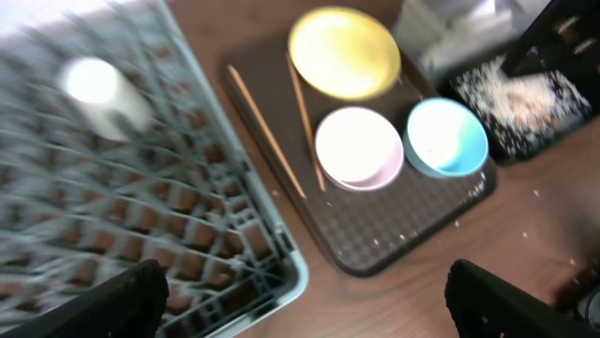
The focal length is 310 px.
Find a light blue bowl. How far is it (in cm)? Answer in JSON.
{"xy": [444, 140], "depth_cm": 47.8}
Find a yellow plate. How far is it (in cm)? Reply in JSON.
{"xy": [344, 54], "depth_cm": 52.0}
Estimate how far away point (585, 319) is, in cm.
38.3
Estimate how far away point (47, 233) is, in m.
0.357
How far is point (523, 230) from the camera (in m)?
0.446
